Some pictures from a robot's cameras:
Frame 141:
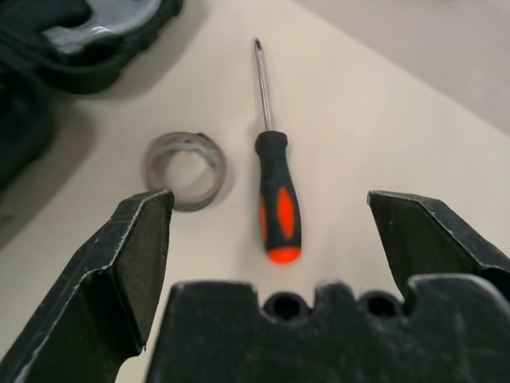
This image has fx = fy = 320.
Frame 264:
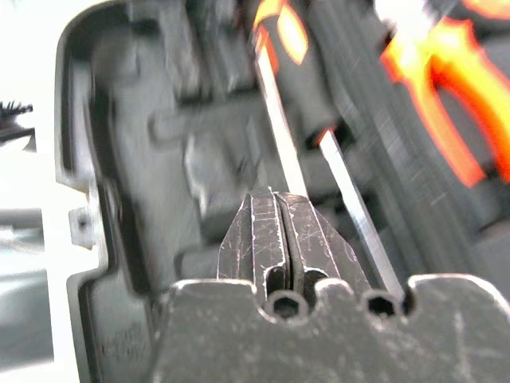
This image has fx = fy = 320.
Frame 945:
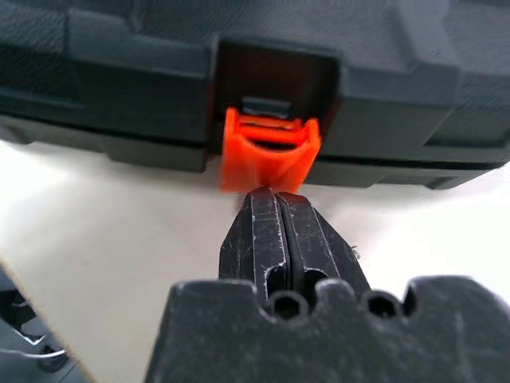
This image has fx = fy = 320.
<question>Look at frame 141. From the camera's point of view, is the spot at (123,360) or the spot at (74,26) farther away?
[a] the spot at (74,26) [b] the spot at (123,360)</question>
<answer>a</answer>
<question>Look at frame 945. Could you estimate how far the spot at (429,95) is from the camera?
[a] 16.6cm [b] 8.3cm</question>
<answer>b</answer>
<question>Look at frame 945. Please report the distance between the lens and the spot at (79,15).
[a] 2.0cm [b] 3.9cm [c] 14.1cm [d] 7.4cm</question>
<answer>d</answer>
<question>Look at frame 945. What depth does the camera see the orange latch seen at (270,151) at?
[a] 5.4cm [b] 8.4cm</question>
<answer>b</answer>
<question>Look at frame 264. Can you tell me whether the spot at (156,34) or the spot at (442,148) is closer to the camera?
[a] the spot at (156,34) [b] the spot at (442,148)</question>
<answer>b</answer>
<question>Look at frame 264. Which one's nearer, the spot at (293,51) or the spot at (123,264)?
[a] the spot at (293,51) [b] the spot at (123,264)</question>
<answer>b</answer>
